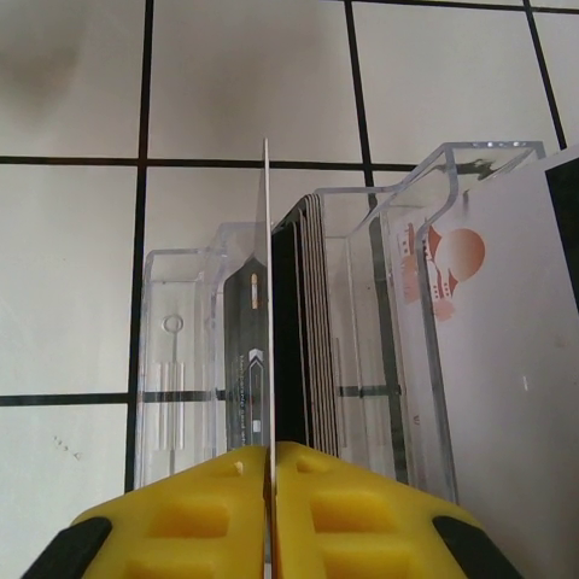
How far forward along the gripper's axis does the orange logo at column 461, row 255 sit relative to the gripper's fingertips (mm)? Approx. 35 mm.
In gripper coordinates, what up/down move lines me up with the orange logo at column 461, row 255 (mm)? Up by 31 mm.
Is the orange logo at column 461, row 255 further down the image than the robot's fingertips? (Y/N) N.
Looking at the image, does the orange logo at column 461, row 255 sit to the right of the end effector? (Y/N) Y
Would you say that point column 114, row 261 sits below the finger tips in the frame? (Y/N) N.
